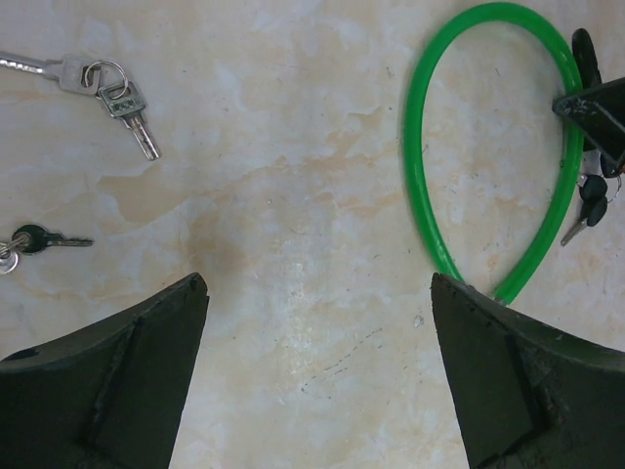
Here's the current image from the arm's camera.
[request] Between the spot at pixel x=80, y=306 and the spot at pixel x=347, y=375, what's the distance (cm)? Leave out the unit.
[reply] 16.4
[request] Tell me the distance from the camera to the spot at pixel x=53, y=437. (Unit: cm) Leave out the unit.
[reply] 6.7
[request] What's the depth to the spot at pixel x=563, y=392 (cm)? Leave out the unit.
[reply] 6.7
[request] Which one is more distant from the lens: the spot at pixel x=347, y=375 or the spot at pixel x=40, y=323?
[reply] spot at pixel x=347, y=375
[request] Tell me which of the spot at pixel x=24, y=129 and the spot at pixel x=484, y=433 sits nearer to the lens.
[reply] spot at pixel x=484, y=433
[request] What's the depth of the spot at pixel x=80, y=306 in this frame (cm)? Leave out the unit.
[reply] 18.8
